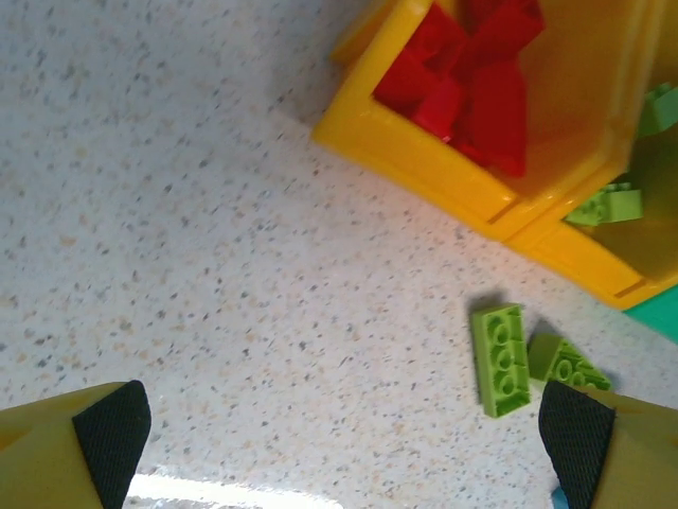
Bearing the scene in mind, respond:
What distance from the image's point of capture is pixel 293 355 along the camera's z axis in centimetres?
20.1

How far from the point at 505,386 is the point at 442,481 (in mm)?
69

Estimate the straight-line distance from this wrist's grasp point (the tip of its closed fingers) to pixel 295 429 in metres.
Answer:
0.121

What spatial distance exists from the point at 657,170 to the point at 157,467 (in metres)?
0.347

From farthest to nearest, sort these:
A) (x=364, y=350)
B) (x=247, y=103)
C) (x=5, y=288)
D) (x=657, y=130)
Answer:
(x=657, y=130) → (x=364, y=350) → (x=247, y=103) → (x=5, y=288)

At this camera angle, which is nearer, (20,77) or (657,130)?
(20,77)

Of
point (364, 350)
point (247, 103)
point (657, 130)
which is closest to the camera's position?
point (247, 103)

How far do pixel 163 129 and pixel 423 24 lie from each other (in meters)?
0.122

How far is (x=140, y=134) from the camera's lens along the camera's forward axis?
0.171 metres

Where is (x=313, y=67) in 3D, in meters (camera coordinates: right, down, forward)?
(-0.013, -0.093, 0.205)

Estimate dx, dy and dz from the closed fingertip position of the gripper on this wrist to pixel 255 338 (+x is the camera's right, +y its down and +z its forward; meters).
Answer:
(-0.040, 0.005, 0.099)

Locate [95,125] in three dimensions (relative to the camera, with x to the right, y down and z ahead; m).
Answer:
(-0.097, -0.051, 0.164)

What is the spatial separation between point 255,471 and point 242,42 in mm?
199

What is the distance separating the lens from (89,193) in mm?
162

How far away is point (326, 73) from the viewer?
209 mm

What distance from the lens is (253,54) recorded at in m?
0.192

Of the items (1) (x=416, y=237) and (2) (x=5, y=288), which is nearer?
(2) (x=5, y=288)

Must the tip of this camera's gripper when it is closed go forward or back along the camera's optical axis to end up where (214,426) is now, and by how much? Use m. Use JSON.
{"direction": "forward", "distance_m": 0.090}

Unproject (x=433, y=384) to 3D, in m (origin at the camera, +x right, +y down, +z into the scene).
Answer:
(0.055, 0.076, 0.239)

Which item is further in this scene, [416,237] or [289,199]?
[416,237]

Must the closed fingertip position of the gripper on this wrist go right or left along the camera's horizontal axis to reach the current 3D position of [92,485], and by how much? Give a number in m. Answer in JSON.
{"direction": "left", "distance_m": 0.046}

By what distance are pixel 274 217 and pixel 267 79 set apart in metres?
0.066

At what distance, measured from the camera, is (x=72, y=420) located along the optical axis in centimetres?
7.1

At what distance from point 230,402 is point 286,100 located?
5.68 inches

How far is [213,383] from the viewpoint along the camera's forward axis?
0.184m

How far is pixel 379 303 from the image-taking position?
22.2cm

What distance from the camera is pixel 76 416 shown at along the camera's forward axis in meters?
0.072
